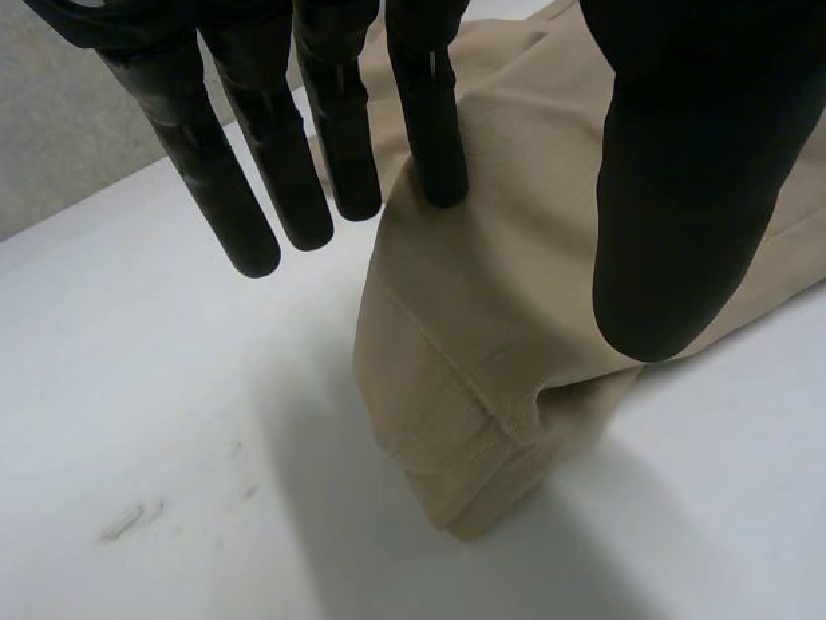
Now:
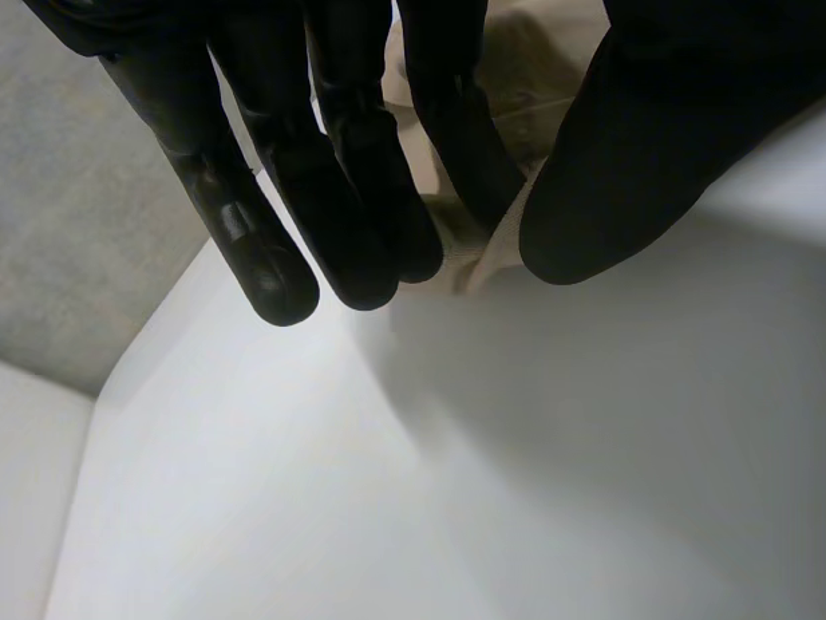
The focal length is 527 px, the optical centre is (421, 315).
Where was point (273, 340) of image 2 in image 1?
[108, 278]
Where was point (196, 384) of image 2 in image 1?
[35, 293]
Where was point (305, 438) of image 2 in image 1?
[101, 331]
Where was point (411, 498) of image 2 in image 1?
[141, 360]
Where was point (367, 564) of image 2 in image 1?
[104, 385]
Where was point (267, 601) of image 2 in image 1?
[37, 402]
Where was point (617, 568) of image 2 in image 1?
[202, 384]
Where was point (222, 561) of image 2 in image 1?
[14, 387]
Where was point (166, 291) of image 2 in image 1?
[34, 221]
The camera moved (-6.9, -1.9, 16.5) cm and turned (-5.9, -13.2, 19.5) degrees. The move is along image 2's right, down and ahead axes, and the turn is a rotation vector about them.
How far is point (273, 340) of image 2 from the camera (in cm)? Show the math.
In image 1: (108, 278)
Lens distortion: small
With the camera's turn undone = (108, 278) rotated by (5.9, 13.2, -19.5) degrees = (249, 308)
Disparity in y = 308 - 340 = -32 px
Pixels from centre = 308 - 315 = -7 px
Depth = (focal length * move down - pixels from centre * move ahead) / disparity = (527 * (-1.9) - (-7) * 16.5) / (-32) = (-1001.3 - (-115.5)) / (-32) = -885.8 / (-32) = 27.7 cm
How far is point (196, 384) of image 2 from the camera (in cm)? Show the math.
In image 1: (35, 293)
Lens distortion: small
With the camera's turn undone = (35, 293) rotated by (5.9, 13.2, -19.5) degrees = (200, 341)
Disparity in y = 341 - 384 = -43 px
Pixels from centre = 341 - 315 = 26 px
Depth = (focal length * move down - pixels from centre * move ahead) / disparity = (527 * (-1.9) - 26 * 16.5) / (-43) = (-1001.3 - 429) / (-43) = -1430.3 / (-43) = 33.3 cm
